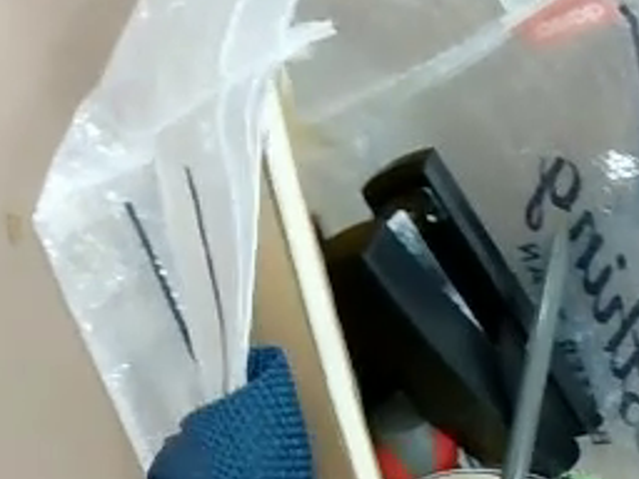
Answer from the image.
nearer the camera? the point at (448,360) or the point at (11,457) point at (448,360)
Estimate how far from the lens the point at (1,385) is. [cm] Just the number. 34.6
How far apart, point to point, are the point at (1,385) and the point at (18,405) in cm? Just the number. 1.1
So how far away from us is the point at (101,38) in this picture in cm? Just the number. 36.7
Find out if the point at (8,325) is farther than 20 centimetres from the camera yes
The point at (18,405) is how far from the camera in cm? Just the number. 34.7
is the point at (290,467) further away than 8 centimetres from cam yes
